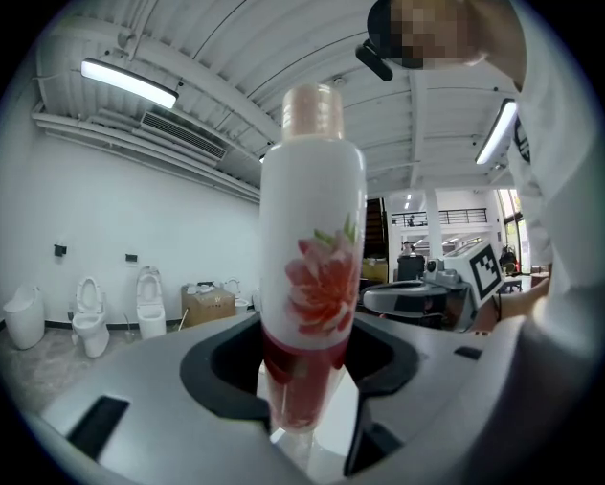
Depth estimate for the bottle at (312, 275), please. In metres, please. Roughly 0.05 m from the viewpoint.
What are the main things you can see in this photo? A white bottle with a flower design, a gripper, toilets, a cardboard box, ceiling lights and part of a person.
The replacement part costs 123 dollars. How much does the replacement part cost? 123 dollars
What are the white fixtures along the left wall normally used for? They are toilets, used for sanitation in a bathroom.
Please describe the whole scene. A gripper is in the foreground with an upright white and red bottle decorated with a flower between its jaws. Behind it is a large white room with toilets and a cardboard box along the left wall, and long lights on the ceiling. On the right, a person in white stands close to the camera, near some equipment with a black and white square marker.
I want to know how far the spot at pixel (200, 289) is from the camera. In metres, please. I'd say 1.92 m.
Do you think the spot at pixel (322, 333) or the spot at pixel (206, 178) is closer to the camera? The spot at pixel (322, 333) is closer.
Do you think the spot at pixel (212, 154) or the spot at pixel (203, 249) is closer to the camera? The spot at pixel (212, 154) is closer.
